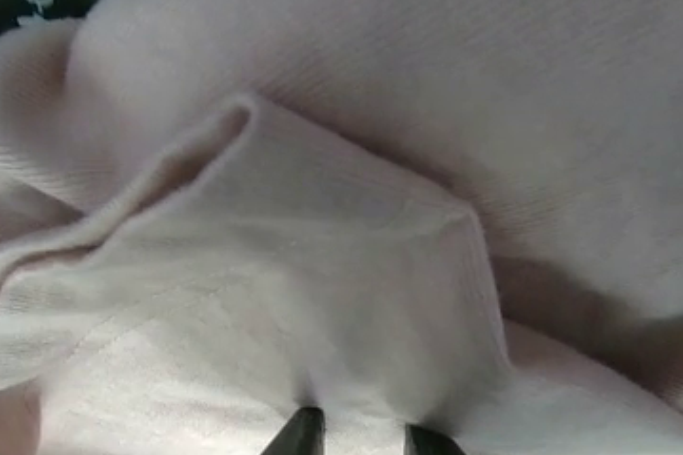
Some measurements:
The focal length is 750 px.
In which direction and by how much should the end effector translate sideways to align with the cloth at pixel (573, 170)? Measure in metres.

0.026 meters to the right

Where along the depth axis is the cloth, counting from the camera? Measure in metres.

approx. 0.088 meters

